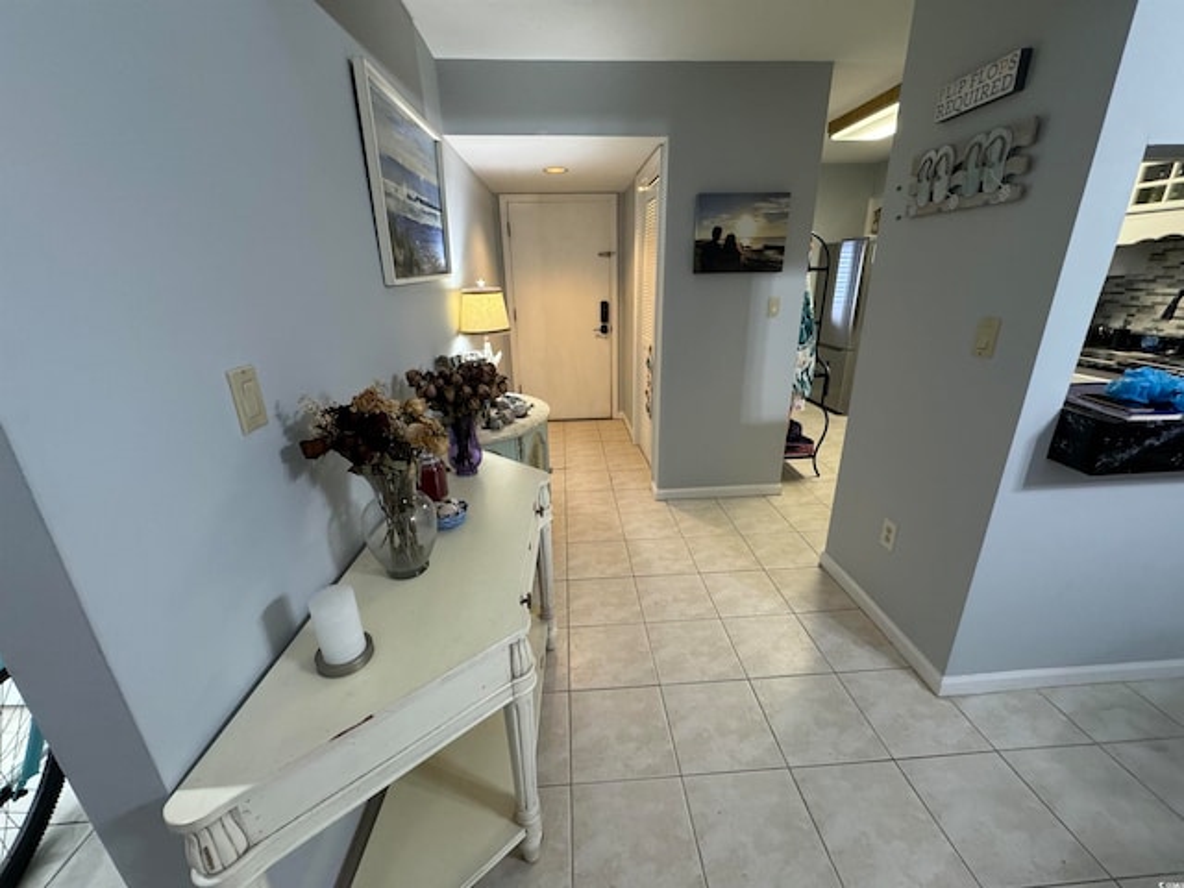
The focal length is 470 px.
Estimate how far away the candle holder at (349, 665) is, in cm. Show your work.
Opposite edges: (315, 668), (374, 648)
Physical size ≈ 11.3 cm
Size in pixels = √((374 - 315)² + (668 - 648)²) = 62 px
Depth = focal length × physical size / size in pixels = 470 × 11.3 / 62 = 85.7 cm
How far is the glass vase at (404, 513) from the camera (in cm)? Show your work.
Opposite edges: (389, 463), (406, 579)
Physical size ≈ 27.2 cm
Size in pixels = √((406 - 389)² + (579 - 463)²) = 117 px
Depth = focal length × physical size / size in pixels = 470 × 27.2 / 117 = 109.3 cm
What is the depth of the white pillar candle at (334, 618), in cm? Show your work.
Opposite edges: (327, 586), (347, 663)
Physical size ≈ 14.1 cm
Size in pixels = √((347 - 327)² + (663 - 586)²) = 80 px
Depth = focal length × physical size / size in pixels = 470 × 14.1 / 80 = 82.8 cm
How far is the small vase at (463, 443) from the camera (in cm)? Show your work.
Opposite edges: (462, 416), (467, 476)
Physical size ≈ 21.0 cm
Size in pixels = √((467 - 462)² + (476 - 416)²) = 60 px
Depth = focal length × physical size / size in pixels = 470 × 21.0 / 60 = 164.5 cm
